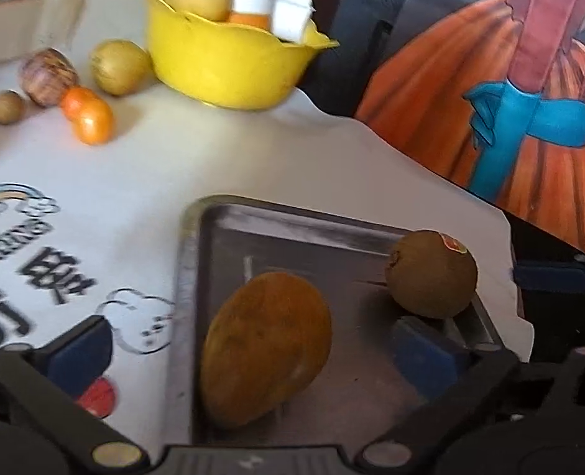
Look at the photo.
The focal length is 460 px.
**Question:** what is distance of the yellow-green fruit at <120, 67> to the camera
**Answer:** 0.379 m

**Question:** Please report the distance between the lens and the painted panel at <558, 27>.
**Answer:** 0.629 m

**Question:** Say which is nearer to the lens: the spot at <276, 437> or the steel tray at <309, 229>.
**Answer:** the spot at <276, 437>

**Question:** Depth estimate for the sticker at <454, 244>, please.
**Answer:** 0.279 m

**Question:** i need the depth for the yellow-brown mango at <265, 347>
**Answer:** 0.178 m

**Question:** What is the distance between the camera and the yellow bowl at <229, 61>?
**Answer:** 0.397 m

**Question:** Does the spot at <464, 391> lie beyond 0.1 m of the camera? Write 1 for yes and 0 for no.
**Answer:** 0

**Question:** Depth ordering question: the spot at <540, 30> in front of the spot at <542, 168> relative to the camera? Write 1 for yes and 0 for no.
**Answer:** 1

